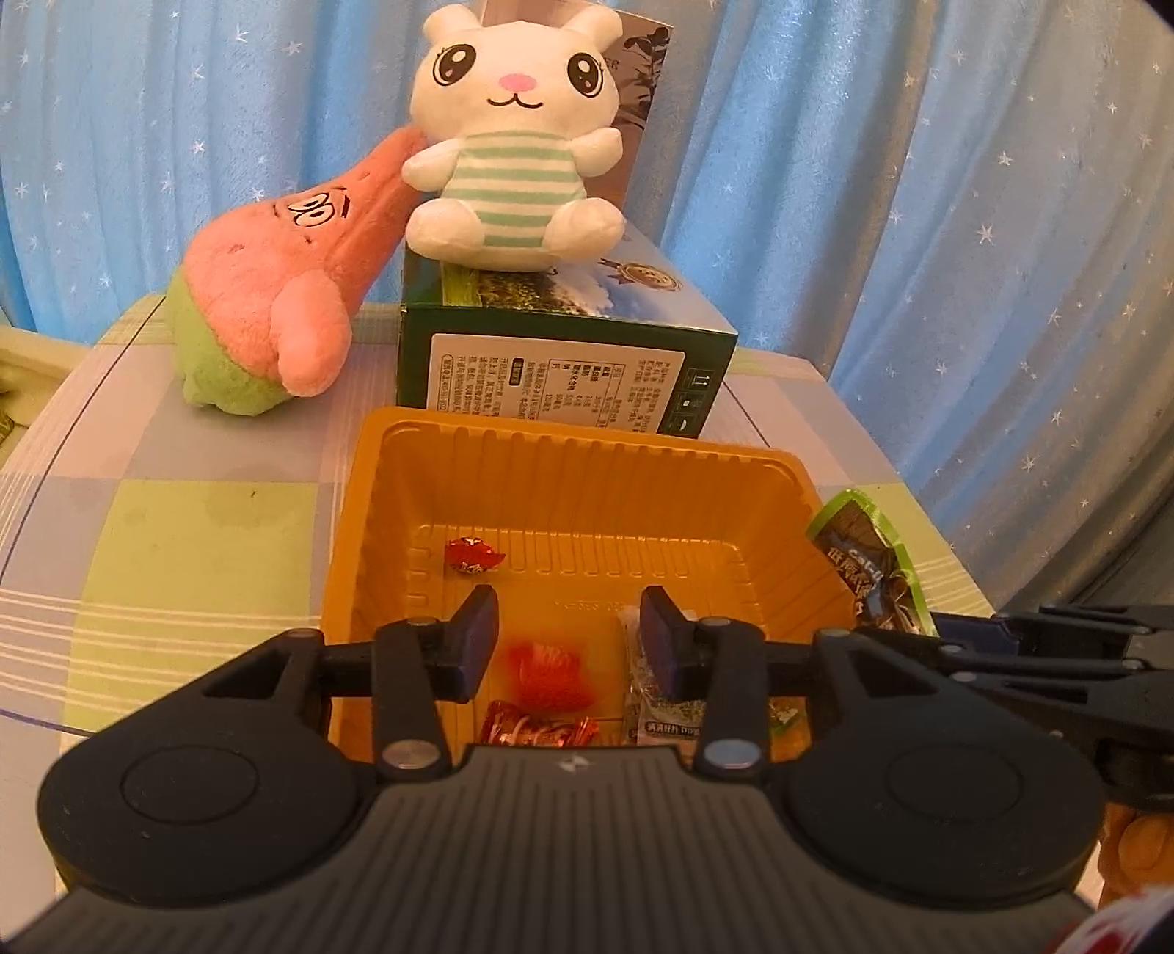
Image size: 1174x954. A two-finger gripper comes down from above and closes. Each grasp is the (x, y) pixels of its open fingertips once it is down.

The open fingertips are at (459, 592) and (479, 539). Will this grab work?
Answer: Yes

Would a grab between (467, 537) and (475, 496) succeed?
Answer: No

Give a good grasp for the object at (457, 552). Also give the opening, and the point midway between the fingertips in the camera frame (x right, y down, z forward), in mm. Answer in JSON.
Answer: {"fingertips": [[434, 554], [513, 569]], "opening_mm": 45, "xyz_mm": [-55, 54, 300]}

